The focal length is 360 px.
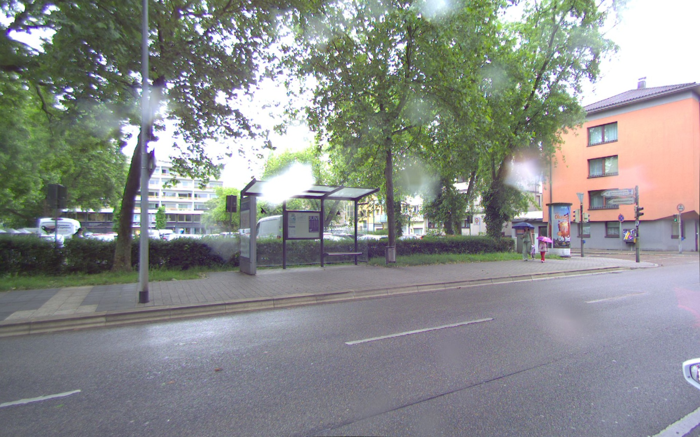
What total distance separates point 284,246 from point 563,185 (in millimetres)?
30137

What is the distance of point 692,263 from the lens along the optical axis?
16.2 metres

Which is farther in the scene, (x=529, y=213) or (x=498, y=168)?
(x=529, y=213)

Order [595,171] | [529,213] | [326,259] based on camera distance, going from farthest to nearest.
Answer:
[529,213] → [595,171] → [326,259]

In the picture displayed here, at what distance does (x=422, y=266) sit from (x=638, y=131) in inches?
1096

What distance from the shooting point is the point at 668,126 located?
27.7 metres

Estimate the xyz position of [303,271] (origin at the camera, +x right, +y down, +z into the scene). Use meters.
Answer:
(-1.51, 1.50, 11.00)

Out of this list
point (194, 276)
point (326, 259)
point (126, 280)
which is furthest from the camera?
point (326, 259)

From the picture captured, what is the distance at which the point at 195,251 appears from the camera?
1306 cm

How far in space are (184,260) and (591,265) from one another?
50.9 ft

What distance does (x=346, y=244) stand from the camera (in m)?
16.3

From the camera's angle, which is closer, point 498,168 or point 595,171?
point 498,168

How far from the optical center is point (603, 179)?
3132 centimetres

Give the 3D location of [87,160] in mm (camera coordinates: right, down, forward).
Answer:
(-33550, -7387, 45371)

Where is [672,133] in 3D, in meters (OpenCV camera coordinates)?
(24.48, -6.45, 27.45)

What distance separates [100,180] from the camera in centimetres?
5302

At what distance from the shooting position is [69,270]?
10.9 m

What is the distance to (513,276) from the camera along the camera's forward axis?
11.8 metres

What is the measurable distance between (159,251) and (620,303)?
43.0 ft

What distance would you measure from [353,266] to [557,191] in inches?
1176

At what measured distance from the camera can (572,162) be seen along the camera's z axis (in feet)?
110

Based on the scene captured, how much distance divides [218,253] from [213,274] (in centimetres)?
304

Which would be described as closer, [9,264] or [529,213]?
[9,264]
